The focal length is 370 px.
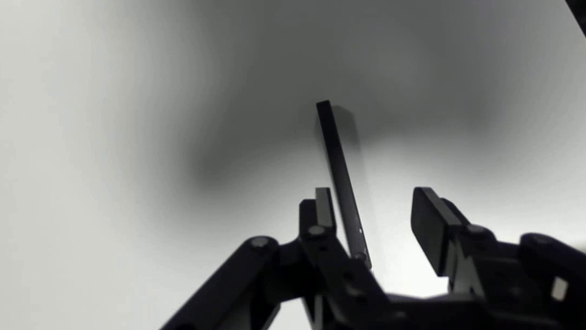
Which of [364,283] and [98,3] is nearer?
[364,283]

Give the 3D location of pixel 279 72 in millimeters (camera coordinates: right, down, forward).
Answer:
(-9, -60, 244)

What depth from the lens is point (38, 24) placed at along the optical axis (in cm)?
26.7

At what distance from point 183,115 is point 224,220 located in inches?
3.09

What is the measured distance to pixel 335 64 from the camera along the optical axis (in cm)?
23.8

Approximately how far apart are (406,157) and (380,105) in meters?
0.037

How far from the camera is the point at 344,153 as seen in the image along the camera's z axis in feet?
0.798

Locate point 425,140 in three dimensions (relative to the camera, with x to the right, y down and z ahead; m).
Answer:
(0.085, -0.016, 0.234)

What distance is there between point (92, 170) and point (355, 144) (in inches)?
7.50

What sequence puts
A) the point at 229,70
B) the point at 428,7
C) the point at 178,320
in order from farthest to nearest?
1. the point at 229,70
2. the point at 428,7
3. the point at 178,320

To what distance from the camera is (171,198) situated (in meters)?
0.266

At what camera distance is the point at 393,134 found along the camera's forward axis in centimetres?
23.7

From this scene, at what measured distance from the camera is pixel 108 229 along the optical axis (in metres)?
0.276

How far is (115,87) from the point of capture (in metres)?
0.263

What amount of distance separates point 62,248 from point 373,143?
0.799 ft

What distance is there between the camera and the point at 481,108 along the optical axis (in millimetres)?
227

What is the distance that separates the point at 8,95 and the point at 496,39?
33.7 centimetres

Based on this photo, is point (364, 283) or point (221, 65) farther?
point (221, 65)

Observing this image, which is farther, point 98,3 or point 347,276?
point 98,3

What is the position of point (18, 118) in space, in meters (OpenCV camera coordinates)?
(-0.201, -0.034, 0.278)

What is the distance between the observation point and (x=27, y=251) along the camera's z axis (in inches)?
11.37

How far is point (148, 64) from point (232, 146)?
80 mm

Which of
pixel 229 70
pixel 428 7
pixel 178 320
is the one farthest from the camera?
pixel 229 70
